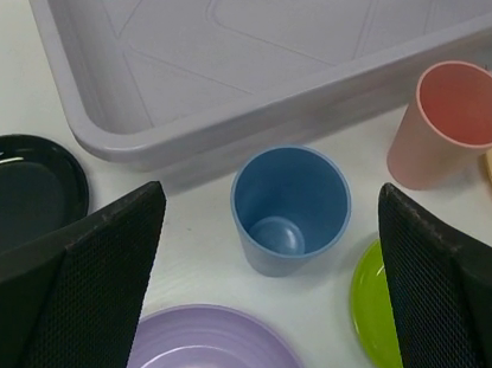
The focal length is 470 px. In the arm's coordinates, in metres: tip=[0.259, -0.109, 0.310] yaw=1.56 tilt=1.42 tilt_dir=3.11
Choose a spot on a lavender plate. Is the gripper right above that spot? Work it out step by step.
Lavender plate: at (204, 360)
Where the gripper would land: (241, 330)
Error right in the image: about -0.029 m
Error up in the image: about -0.022 m
Image right, in the arm's axes = (cos(yaw), sin(yaw)) = (cos(1.56), sin(1.56)) = (0.011, 1.000)
Image up, in the arm's axes = (-sin(yaw), cos(yaw)) = (-1.000, 0.011)
Move = error right * image right + error up * image up = -0.029 * (0.011, 1.000) + (-0.022) * (-1.000, 0.011) = (0.022, -0.029) m
Target = tip + move = (0.259, -0.109) + (0.022, -0.029) = (0.281, -0.138) m
Length of the move = sqrt(0.022^2 + (-0.029)^2) = 0.036 m
Lined up (within 0.02 m)? 0.036 >= 0.02, so no
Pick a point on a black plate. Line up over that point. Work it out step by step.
Black plate: at (11, 188)
Where the gripper would land: (241, 330)
Error right in the image: about -0.222 m
Error up in the image: about 0.119 m
Image right, in the arm's axes = (cos(yaw), sin(yaw)) = (cos(1.56), sin(1.56)) = (0.011, 1.000)
Image up, in the arm's axes = (-sin(yaw), cos(yaw)) = (-1.000, 0.011)
Move = error right * image right + error up * image up = -0.222 * (0.011, 1.000) + 0.119 * (-1.000, 0.011) = (-0.121, -0.221) m
Target = tip + move = (0.259, -0.109) + (-0.121, -0.221) = (0.138, -0.330) m
Length of the move = sqrt((-0.121)^2 + (-0.221)^2) = 0.252 m
Lined up already (within 0.02 m)? 0.252 >= 0.02, so no
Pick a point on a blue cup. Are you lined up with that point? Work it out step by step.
Blue cup: at (291, 194)
Where the gripper would land: (241, 330)
Error right in the image: about 0.037 m
Error up in the image: about 0.109 m
Image right, in the arm's axes = (cos(yaw), sin(yaw)) = (cos(1.56), sin(1.56)) = (0.011, 1.000)
Image up, in the arm's axes = (-sin(yaw), cos(yaw)) = (-1.000, 0.011)
Move = error right * image right + error up * image up = 0.037 * (0.011, 1.000) + 0.109 * (-1.000, 0.011) = (-0.109, 0.038) m
Target = tip + move = (0.259, -0.109) + (-0.109, 0.038) = (0.150, -0.071) m
Length of the move = sqrt((-0.109)^2 + 0.038^2) = 0.115 m
Lined up (within 0.02 m)? 0.115 >= 0.02, so no
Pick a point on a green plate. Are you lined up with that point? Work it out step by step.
Green plate: at (370, 295)
Where the gripper would land: (241, 330)
Error right in the image: about 0.118 m
Error up in the image: about 0.035 m
Image right, in the arm's axes = (cos(yaw), sin(yaw)) = (cos(1.56), sin(1.56)) = (0.011, 1.000)
Image up, in the arm's axes = (-sin(yaw), cos(yaw)) = (-1.000, 0.011)
Move = error right * image right + error up * image up = 0.118 * (0.011, 1.000) + 0.035 * (-1.000, 0.011) = (-0.034, 0.118) m
Target = tip + move = (0.259, -0.109) + (-0.034, 0.118) = (0.225, 0.009) m
Length of the move = sqrt((-0.034)^2 + 0.118^2) = 0.123 m
Lined up (within 0.02 m)? 0.123 >= 0.02, so no
